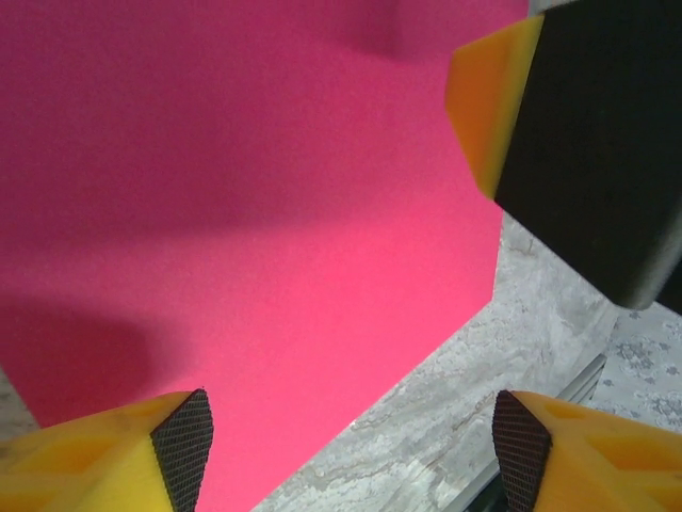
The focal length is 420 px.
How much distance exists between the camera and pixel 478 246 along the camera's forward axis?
19.7cm

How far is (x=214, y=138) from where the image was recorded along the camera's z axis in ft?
0.29

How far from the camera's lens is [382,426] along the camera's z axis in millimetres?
186

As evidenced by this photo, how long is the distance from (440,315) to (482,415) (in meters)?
0.14

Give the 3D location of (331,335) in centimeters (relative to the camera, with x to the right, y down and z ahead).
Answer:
(-0.5, 2.6, 14.0)

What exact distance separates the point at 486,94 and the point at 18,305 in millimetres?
99

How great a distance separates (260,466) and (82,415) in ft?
0.21

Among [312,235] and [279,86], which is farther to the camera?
[312,235]

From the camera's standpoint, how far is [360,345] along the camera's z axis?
0.15m

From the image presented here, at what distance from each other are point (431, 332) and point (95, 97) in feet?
0.51

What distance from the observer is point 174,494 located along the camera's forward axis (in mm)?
75

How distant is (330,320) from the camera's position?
0.14m

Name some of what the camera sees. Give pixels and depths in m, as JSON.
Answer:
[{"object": "sheet", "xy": [268, 212], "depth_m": 0.106}]

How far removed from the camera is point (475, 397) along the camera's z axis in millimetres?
264

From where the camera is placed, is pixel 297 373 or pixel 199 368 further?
pixel 297 373

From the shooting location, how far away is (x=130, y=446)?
2.53 inches

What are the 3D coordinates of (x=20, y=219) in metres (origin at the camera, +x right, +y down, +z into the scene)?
(-0.056, -0.006, 0.071)

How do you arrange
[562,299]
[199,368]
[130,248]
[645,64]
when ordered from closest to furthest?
[645,64] → [130,248] → [199,368] → [562,299]
